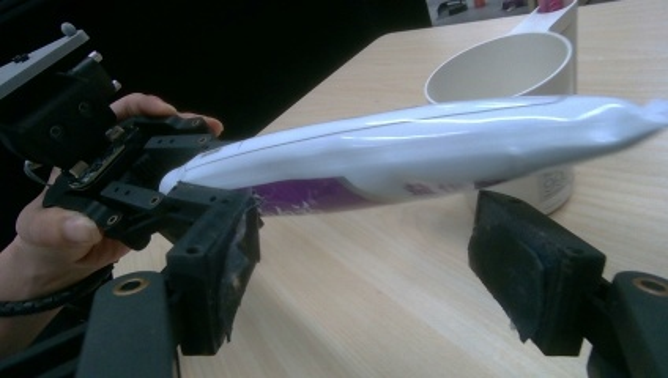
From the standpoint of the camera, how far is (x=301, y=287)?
0.878ft

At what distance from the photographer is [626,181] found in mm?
212

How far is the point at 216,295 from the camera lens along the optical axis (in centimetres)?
6.7

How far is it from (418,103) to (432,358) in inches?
11.46

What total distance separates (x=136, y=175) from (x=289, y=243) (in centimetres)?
15.5

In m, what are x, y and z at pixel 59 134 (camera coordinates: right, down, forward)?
(-0.141, -0.028, 0.175)

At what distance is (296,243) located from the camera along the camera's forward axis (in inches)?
12.21

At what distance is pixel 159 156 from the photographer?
18.4 cm

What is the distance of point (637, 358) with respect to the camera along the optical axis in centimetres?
5.0

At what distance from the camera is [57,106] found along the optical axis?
0.173 meters

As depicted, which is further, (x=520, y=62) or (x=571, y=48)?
(x=520, y=62)

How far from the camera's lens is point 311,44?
0.893 meters

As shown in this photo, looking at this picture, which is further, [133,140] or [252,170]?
[133,140]

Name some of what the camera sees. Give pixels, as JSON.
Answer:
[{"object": "tube", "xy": [410, 153]}]

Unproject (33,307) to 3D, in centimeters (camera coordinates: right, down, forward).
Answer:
(-17.8, 7.1, 20.2)

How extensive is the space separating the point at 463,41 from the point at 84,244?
0.487 meters

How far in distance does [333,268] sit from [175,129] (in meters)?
0.151

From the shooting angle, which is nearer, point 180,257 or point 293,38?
point 180,257
